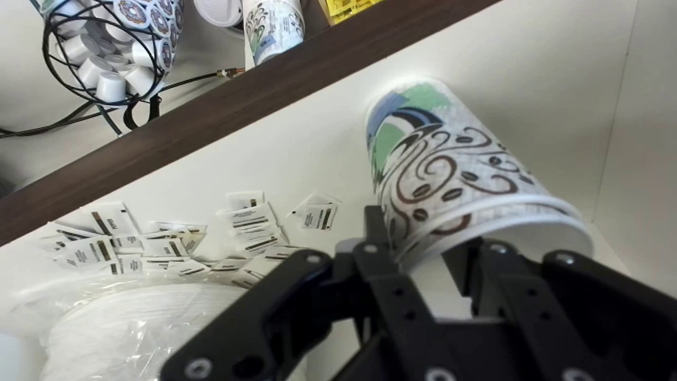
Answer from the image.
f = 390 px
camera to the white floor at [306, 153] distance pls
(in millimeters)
257mm

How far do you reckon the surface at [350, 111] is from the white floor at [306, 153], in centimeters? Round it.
4cm

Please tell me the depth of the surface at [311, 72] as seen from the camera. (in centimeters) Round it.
24cm

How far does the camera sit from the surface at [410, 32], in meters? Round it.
0.22m

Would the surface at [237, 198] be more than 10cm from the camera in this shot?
yes

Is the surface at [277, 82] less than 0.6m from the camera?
yes

